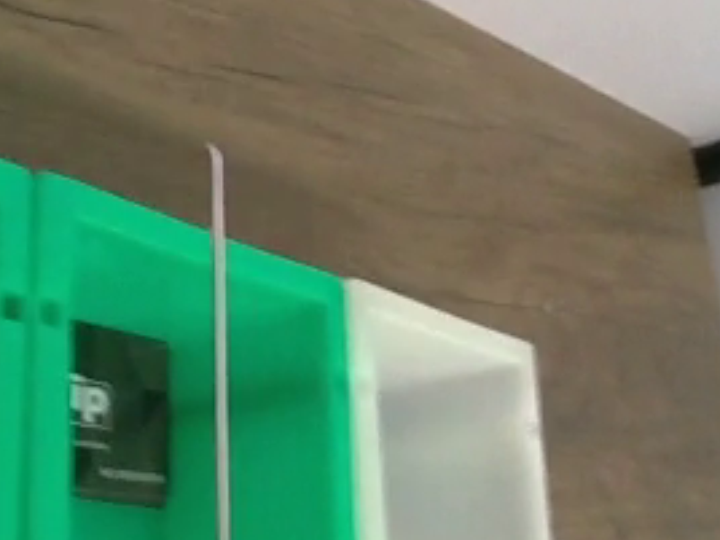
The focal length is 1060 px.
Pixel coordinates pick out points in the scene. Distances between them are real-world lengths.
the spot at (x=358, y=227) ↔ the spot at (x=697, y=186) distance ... 50 centimeters
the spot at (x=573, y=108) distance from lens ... 73 centimeters
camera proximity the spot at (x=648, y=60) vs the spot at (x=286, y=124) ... the spot at (x=286, y=124)
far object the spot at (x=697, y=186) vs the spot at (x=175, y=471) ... the spot at (x=697, y=186)
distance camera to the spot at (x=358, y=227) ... 49 centimeters
